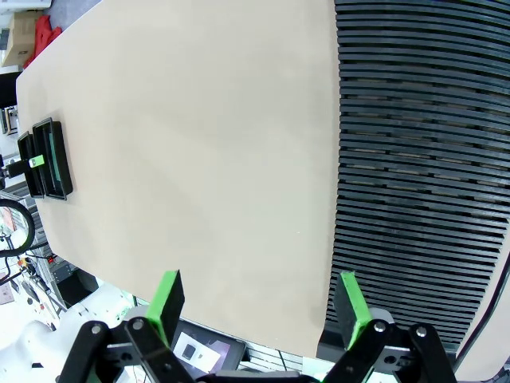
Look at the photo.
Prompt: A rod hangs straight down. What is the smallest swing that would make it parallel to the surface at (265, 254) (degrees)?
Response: 90

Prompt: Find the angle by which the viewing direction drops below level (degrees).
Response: 57

